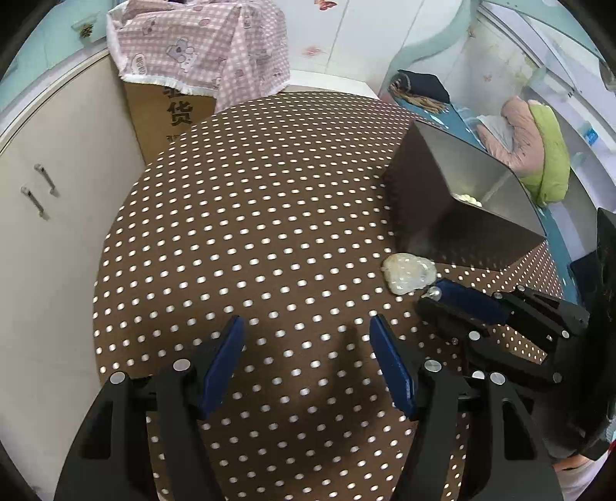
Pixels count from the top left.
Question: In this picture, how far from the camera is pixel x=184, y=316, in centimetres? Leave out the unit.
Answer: 12.4

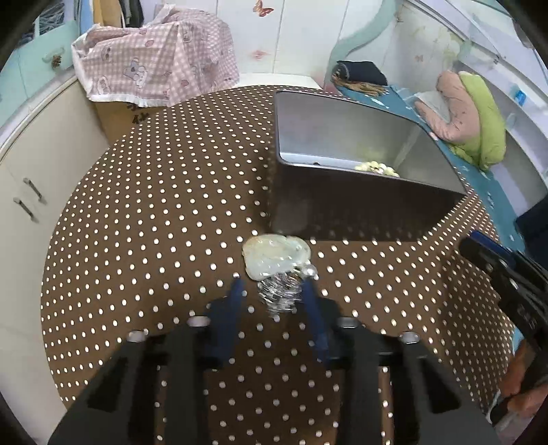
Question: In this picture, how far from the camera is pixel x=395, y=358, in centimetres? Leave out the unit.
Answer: 6.0

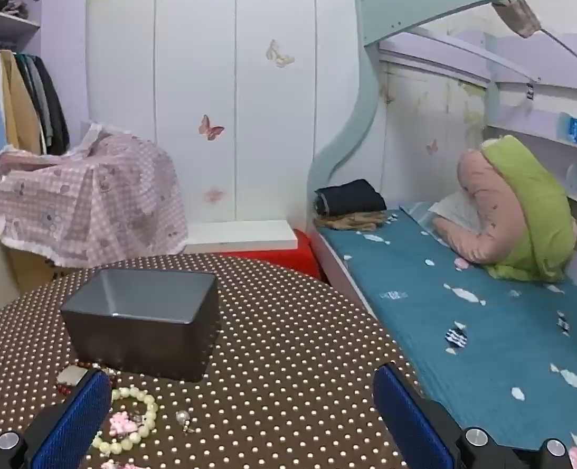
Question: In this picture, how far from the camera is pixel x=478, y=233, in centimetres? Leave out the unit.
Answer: 126.0

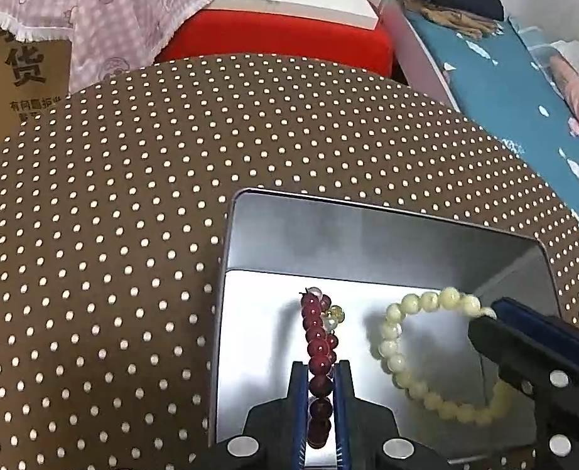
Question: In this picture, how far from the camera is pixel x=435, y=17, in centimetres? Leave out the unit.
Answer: 106.9

